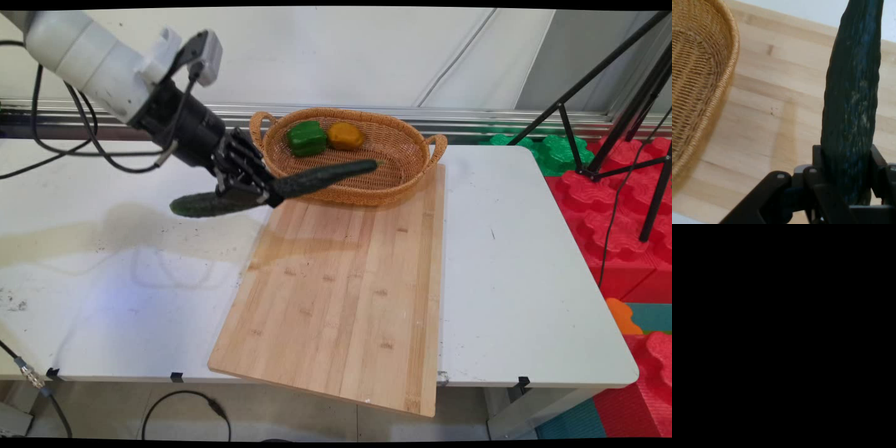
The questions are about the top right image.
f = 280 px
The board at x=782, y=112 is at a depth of 426 mm.
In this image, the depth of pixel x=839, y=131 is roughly 157 mm.
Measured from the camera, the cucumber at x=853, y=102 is 153 mm away.
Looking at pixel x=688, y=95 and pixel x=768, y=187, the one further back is pixel x=688, y=95.
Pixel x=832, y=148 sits 160 mm from the camera.
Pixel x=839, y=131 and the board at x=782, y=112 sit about 271 mm from each other.
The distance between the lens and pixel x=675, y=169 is 310 mm.
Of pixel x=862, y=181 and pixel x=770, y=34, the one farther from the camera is pixel x=770, y=34.
